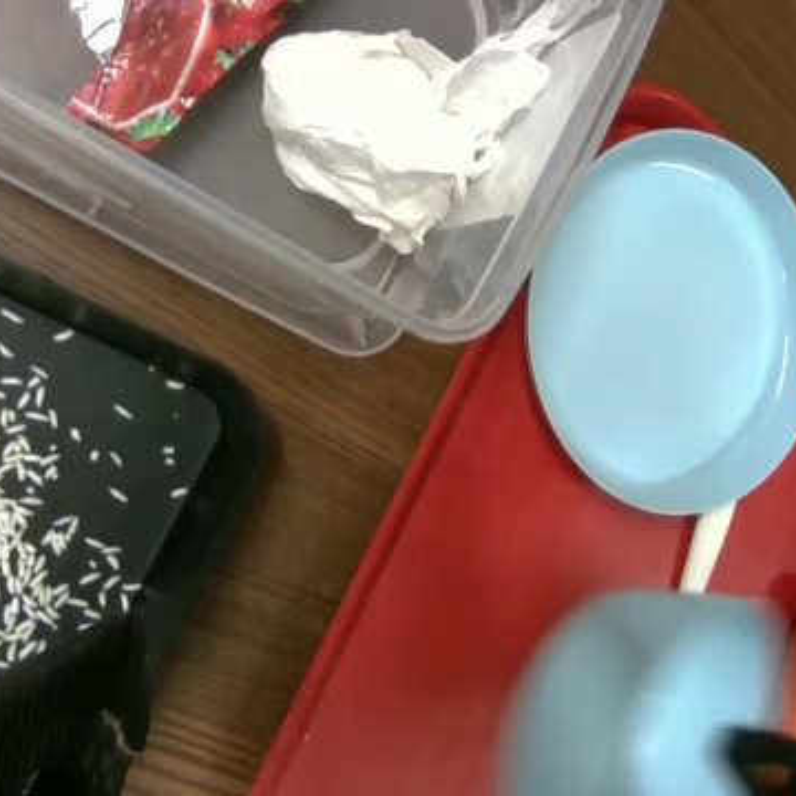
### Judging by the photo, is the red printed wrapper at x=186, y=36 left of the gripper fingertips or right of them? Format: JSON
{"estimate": "left"}

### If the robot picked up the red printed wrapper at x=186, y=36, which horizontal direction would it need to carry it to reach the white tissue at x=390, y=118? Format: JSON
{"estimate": "right"}

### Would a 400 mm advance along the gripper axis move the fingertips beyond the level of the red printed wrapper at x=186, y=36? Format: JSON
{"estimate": true}

